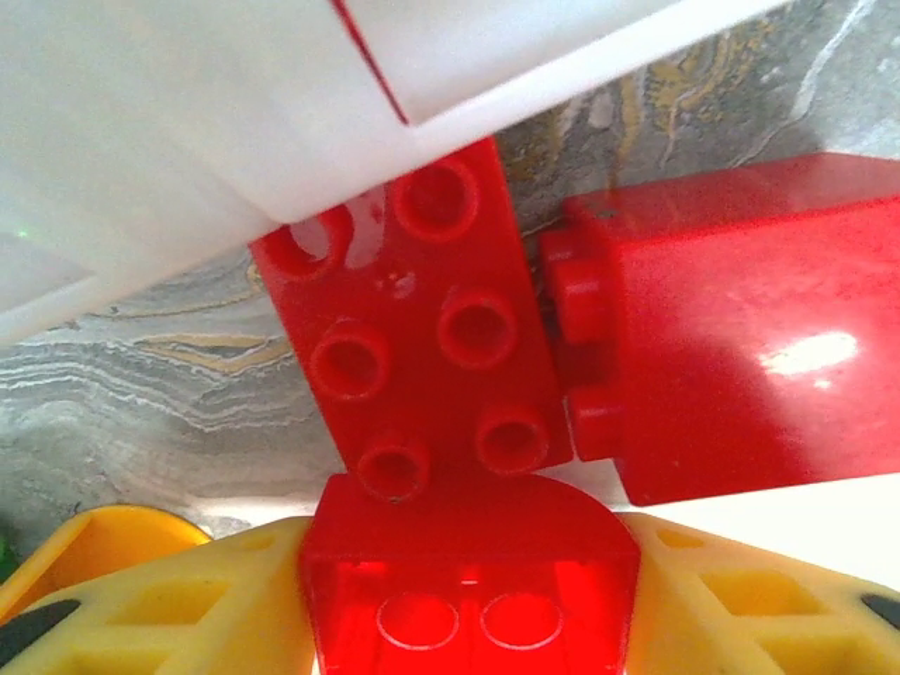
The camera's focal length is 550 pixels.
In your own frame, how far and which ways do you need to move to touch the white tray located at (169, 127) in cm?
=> 2.1 cm left; 6.9 cm up; 2.9 cm back
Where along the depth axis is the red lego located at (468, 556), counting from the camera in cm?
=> 7.1 cm
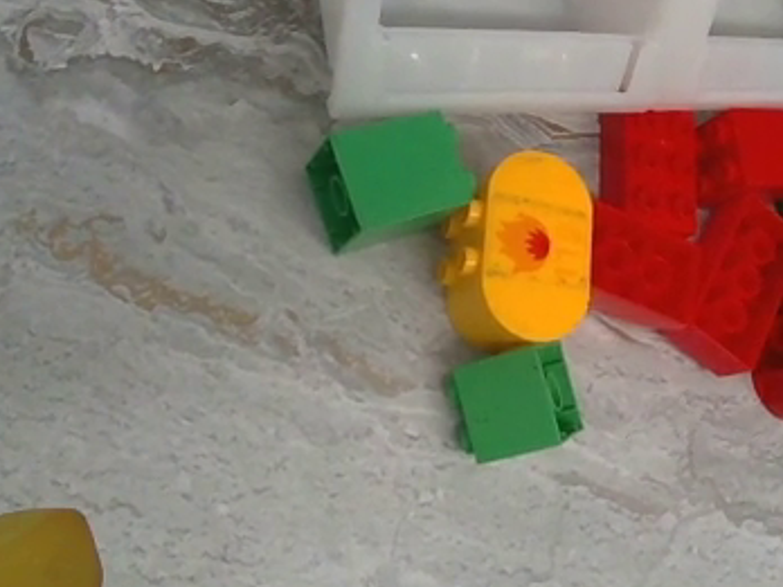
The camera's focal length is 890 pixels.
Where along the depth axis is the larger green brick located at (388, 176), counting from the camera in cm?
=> 26.6 cm
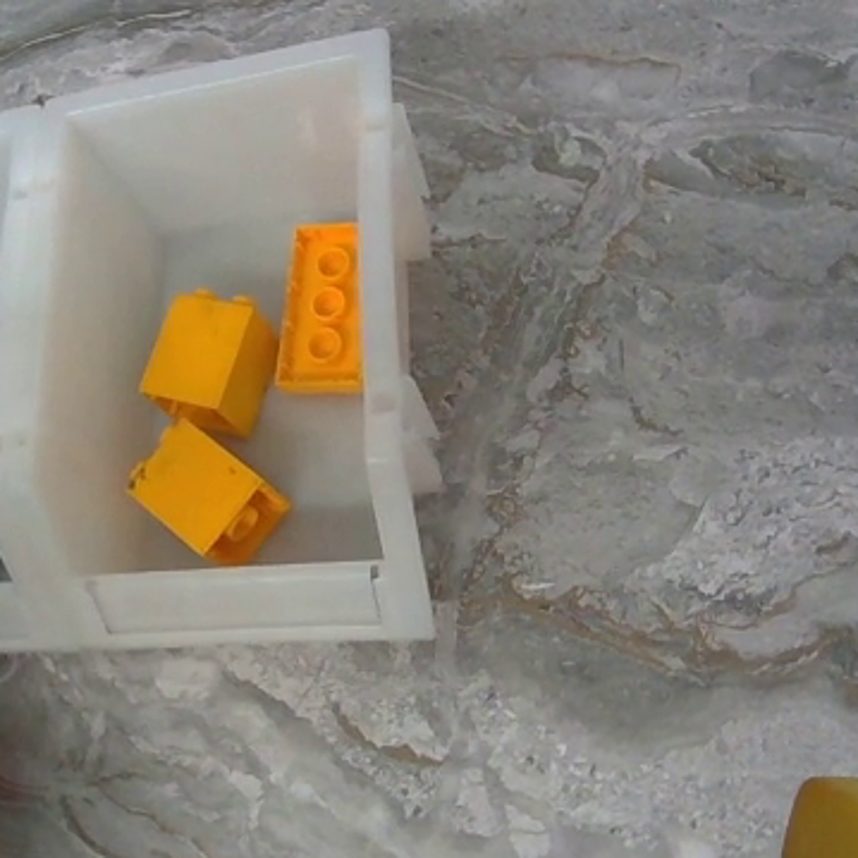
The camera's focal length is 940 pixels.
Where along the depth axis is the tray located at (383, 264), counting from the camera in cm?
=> 26.5 cm
